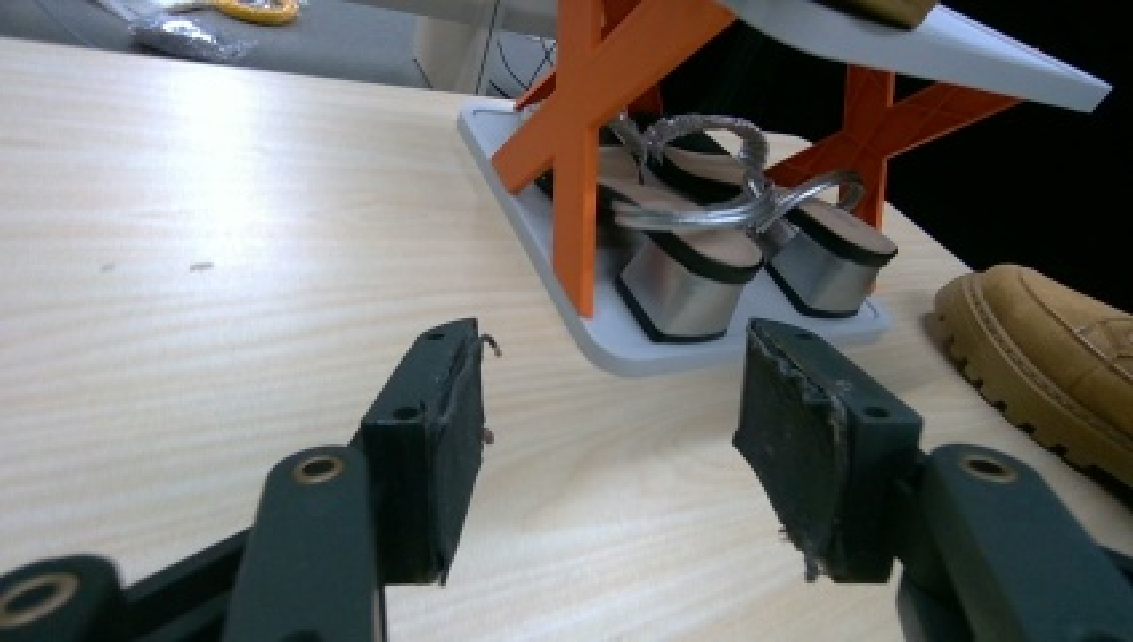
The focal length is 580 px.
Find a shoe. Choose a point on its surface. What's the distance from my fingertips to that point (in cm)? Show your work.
Where the fingertips would meet: pixel (619, 354), depth ≈ 11.2 cm
Shoe: pixel (1040, 341), depth ≈ 35.0 cm
Ahead = object depth − fingertip depth = 35.0 − 11.2 = 23.8 cm
Right of the fingertips ≈ 28.1 cm
Down from the fingertips ≈ 0.6 cm
Distance = √(ahead² + right² + down²) = √(23.8² + 28.1² + 0.6²) = 36.8 cm
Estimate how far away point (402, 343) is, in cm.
25.5
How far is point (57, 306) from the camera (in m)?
0.213
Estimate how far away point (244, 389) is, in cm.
21.3
